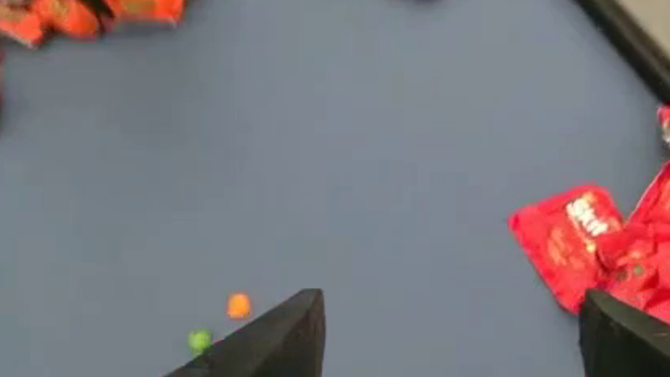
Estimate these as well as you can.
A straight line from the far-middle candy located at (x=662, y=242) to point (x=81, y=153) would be 43.5cm long.
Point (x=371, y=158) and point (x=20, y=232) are 26.5cm apart.
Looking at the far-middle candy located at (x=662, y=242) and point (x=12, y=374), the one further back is point (x=12, y=374).
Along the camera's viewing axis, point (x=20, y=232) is 41.5cm out.
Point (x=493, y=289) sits 32.2cm from the camera.
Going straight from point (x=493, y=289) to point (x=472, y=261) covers 2.3cm.
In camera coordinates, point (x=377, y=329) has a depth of 32.2cm.
